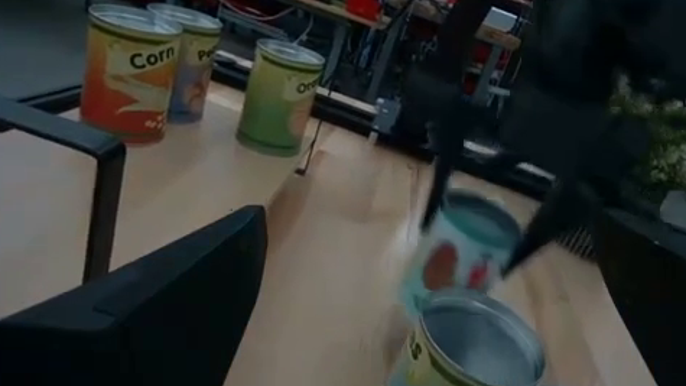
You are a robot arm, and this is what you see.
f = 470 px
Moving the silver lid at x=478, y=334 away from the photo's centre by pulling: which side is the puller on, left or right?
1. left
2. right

2

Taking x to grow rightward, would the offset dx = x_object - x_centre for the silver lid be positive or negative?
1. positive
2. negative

1

